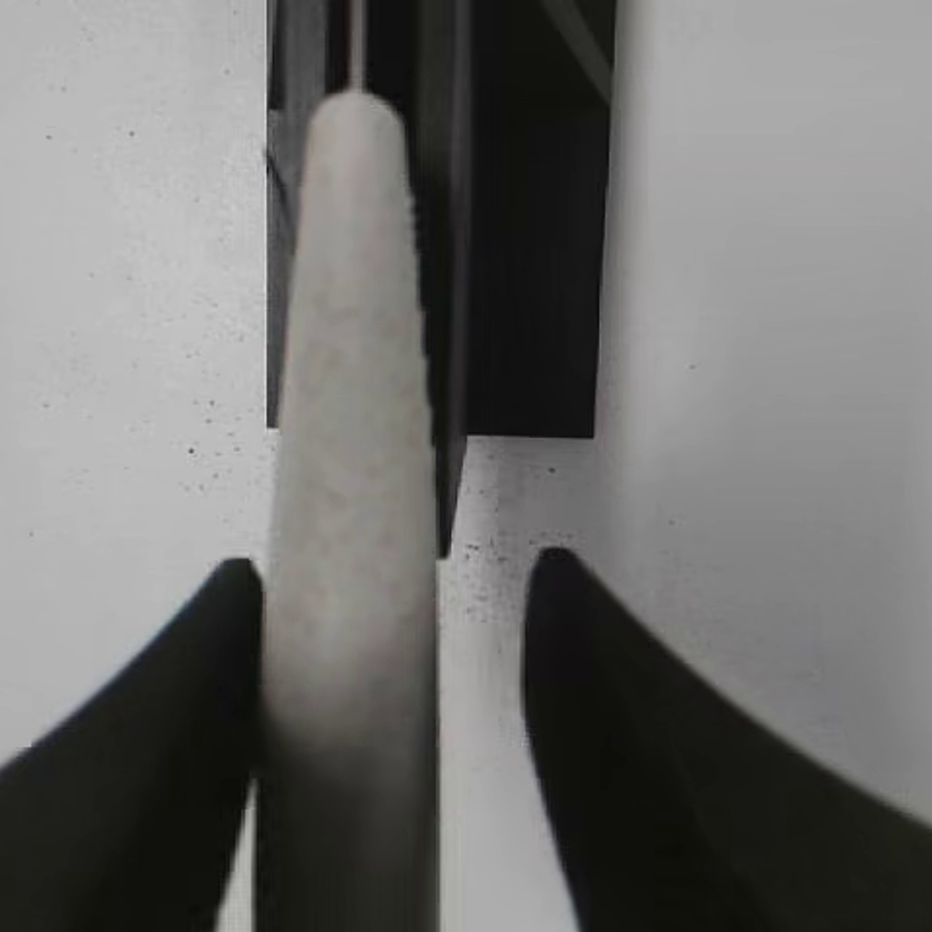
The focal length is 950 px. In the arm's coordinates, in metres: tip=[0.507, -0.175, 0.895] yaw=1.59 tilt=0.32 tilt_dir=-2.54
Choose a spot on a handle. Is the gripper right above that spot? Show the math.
Handle: at (351, 489)
Where the gripper would land: (399, 631)
Gap right in the picture ≈ 0.000 m
Gap up in the picture ≈ 0.025 m
Picture right, in the arm's axes = (cos(yaw), sin(yaw)) = (cos(1.59), sin(1.59)) = (-0.019, 1.000)
Picture up, in the arm's axes = (-sin(yaw), cos(yaw)) = (-1.000, -0.019)
Move = gap right × picture right + gap up × picture up = 0.000 × (-0.019, 1.000) + 0.025 × (-1.000, -0.019) = (-0.025, 0.000) m
New position = tip + move = (0.507, -0.175) + (-0.025, 0.000) = (0.482, -0.175) m
Length of the move = √((-0.025)² + 0.000²) = 0.025 m
Lined up (within 0.02 m)? 0.025 ≥ 0.02, so no
